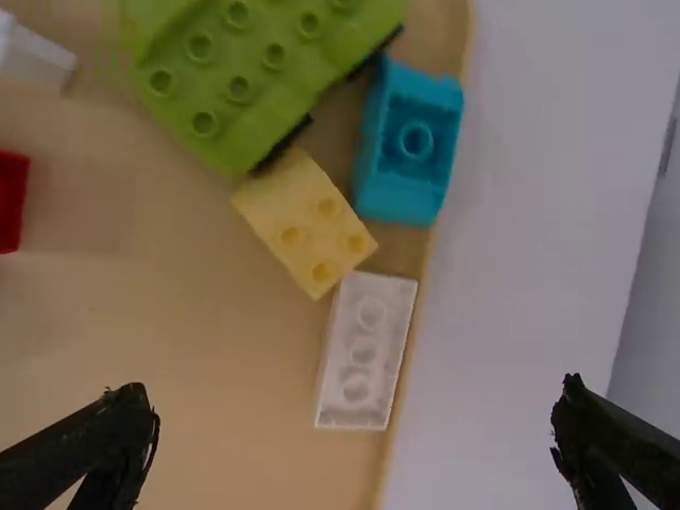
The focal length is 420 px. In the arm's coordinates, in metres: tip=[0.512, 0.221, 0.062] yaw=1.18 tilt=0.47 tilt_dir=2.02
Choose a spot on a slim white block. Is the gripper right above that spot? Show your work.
Slim white block: at (366, 352)
Where the gripper would land: (288, 323)
Error right in the picture ~ 0.029 m
Error up in the picture ~ -0.012 m
Picture right, in the arm's axes = (cos(yaw), sin(yaw)) = (cos(1.18), sin(1.18)) = (0.381, 0.925)
Picture up, in the arm's axes = (-sin(yaw), cos(yaw)) = (-0.925, 0.381)
Move = error right * picture right + error up * picture up = 0.029 * (0.381, 0.925) + (-0.012) * (-0.925, 0.381) = (0.022, 0.022) m
New position = tip + move = (0.512, 0.221) + (0.022, 0.022) = (0.534, 0.243) m
Length of the move = sqrt(0.022**2 + 0.022**2) = 0.031 m
Lined up (within 0.02 m)? 0.031 >= 0.02, so no
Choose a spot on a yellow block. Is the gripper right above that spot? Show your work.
Yellow block: at (304, 223)
Where the gripper would land: (288, 323)
Error right in the picture ~ 0.003 m
Error up in the picture ~ 0.041 m
Picture right, in the arm's axes = (cos(yaw), sin(yaw)) = (cos(1.18), sin(1.18)) = (0.381, 0.925)
Picture up, in the arm's axes = (-sin(yaw), cos(yaw)) = (-0.925, 0.381)
Move = error right * picture right + error up * picture up = 0.003 * (0.381, 0.925) + 0.041 * (-0.925, 0.381) = (-0.037, 0.018) m
New position = tip + move = (0.512, 0.221) + (-0.037, 0.018) = (0.475, 0.239) m
Length of the move = sqrt((-0.037)**2 + 0.018**2) = 0.041 m
Lined up (within 0.02 m)? 0.041 >= 0.02, so no
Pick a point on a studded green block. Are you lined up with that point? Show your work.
Studded green block: at (230, 80)
Where the gripper would land: (288, 323)
Error right in the picture ~ -0.022 m
Error up in the picture ~ 0.086 m
Picture right, in the arm's axes = (cos(yaw), sin(yaw)) = (cos(1.18), sin(1.18)) = (0.381, 0.925)
Picture up, in the arm's axes = (-sin(yaw), cos(yaw)) = (-0.925, 0.381)
Move = error right * picture right + error up * picture up = -0.022 * (0.381, 0.925) + 0.086 * (-0.925, 0.381) = (-0.088, 0.012) m
New position = tip + move = (0.512, 0.221) + (-0.088, 0.012) = (0.424, 0.233) m
Length of the move = sqrt((-0.088)**2 + 0.012**2) = 0.089 m
Lined up (within 0.02 m)? 0.089 >= 0.02, so no
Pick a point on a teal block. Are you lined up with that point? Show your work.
Teal block: at (408, 145)
Where the gripper would land: (288, 323)
Error right in the picture ~ 0.043 m
Error up in the picture ~ 0.070 m
Picture right, in the arm's axes = (cos(yaw), sin(yaw)) = (cos(1.18), sin(1.18)) = (0.381, 0.925)
Picture up, in the arm's axes = (-sin(yaw), cos(yaw)) = (-0.925, 0.381)
Move = error right * picture right + error up * picture up = 0.043 * (0.381, 0.925) + 0.070 * (-0.925, 0.381) = (-0.048, 0.066) m
New position = tip + move = (0.512, 0.221) + (-0.048, 0.066) = (0.464, 0.287) m
Length of the move = sqrt((-0.048)**2 + 0.066**2) = 0.082 m
Lined up (within 0.02 m)? 0.082 >= 0.02, so no
